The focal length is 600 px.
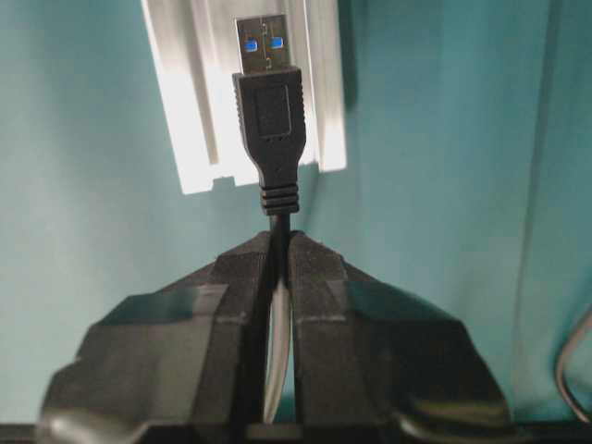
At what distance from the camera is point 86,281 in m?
0.263

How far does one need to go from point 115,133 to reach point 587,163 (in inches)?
7.98

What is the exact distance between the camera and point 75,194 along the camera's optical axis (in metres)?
0.241

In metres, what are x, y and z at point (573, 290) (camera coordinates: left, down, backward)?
(-0.143, 0.031, -0.305)

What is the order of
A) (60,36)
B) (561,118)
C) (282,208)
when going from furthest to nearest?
(561,118), (60,36), (282,208)

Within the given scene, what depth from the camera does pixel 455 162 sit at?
0.844 ft

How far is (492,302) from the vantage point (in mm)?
301

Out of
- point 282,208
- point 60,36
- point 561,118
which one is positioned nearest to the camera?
point 282,208

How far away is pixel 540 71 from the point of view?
24.3cm

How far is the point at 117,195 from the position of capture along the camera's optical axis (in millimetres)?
243

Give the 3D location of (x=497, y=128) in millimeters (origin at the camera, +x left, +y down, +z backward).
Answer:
(-86, -43, -252)

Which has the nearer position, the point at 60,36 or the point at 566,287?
the point at 60,36

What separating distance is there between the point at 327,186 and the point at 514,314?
128 mm

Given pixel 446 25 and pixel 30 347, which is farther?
pixel 30 347

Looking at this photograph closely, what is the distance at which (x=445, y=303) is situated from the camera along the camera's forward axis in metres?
0.297

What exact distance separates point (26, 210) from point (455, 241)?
187mm

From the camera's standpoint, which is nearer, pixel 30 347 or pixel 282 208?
pixel 282 208

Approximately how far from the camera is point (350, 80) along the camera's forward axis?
232mm

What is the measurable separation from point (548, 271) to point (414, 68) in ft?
0.426

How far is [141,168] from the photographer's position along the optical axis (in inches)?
9.39

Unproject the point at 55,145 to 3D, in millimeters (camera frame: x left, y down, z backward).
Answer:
(90, -32, -229)

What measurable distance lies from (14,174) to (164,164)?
57 millimetres

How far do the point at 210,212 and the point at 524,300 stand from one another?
0.543 ft
